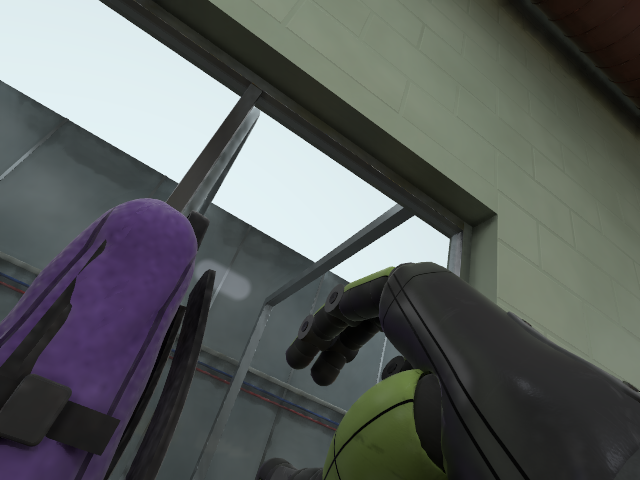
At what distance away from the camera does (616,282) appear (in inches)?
54.48

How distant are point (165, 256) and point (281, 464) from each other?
19.3cm

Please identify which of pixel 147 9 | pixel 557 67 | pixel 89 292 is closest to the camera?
pixel 89 292

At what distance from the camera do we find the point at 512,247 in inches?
44.13

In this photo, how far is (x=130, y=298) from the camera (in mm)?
267

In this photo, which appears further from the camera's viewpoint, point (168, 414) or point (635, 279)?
point (635, 279)

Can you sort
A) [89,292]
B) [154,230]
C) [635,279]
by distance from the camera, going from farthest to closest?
[635,279], [154,230], [89,292]

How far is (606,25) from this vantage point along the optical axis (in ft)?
6.282

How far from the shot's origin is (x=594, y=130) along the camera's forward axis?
1992 mm

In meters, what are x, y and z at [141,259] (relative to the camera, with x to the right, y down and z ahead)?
(-0.135, 0.015, 0.282)

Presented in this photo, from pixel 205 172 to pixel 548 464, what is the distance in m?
0.821

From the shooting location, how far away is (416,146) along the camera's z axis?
42.62 inches

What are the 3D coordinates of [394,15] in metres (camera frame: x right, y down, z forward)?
(0.269, -0.812, 1.349)

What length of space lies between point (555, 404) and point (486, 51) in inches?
76.62

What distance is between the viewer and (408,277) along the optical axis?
0.128 m

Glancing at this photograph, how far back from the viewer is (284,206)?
176.29 inches

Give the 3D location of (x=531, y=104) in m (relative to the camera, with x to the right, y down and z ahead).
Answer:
(0.951, -0.609, 1.677)

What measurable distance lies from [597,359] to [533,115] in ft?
3.446

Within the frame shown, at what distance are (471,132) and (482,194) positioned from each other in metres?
0.262

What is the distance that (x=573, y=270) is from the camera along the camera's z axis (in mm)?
1254

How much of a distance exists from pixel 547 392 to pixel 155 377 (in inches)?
16.21

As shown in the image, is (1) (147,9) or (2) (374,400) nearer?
(2) (374,400)

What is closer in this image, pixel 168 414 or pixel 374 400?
pixel 374 400
